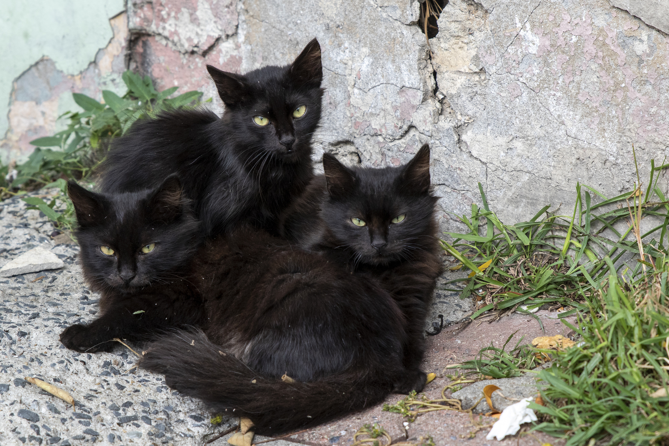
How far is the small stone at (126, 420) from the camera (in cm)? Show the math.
Edge pixels: (118, 420), (138, 416)
Real size: about 9.6 cm
Size in the image = sqrt((138 - 118)^2 + (420 - 416)^2) = 20 px
Focal length: about 550 px
Depth = focal length * real size / size in the image = 550 * 9.6 / 20 = 264.0 cm
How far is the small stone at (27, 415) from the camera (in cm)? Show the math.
Edge pixels: (18, 411), (39, 419)
Real size: about 10.1 cm
Size in the image = sqrt((39 - 18)^2 + (419 - 411)^2) = 22 px
Depth = focal length * real size / size in the image = 550 * 10.1 / 22 = 252.5 cm
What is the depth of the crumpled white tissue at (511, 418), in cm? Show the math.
Edge pixels: (486, 438), (532, 409)
Real size: about 21.5 cm
Size in the image = sqrt((532 - 486)^2 + (438 - 409)^2) = 54 px
Depth = focal length * real size / size in the image = 550 * 21.5 / 54 = 219.0 cm
